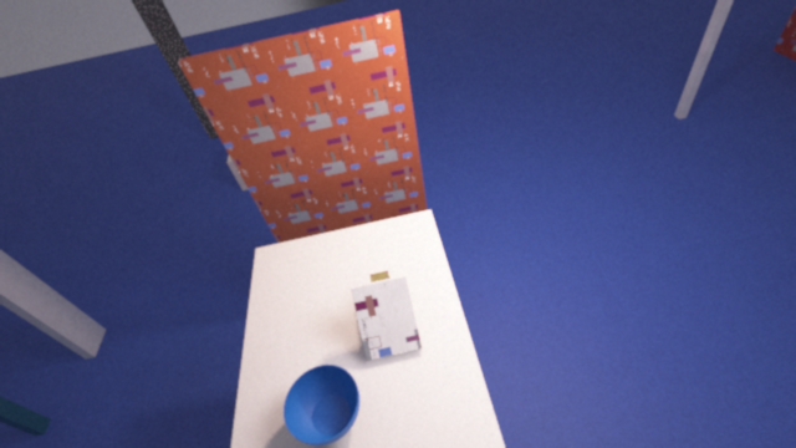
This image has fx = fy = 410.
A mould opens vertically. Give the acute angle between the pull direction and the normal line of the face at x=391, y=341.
around 43°

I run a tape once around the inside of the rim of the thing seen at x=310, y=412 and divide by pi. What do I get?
around 14.0 cm

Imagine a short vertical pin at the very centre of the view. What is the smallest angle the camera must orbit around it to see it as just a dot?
around 45°

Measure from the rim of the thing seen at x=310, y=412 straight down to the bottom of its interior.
around 6.6 cm

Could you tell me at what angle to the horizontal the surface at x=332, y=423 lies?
around 0°

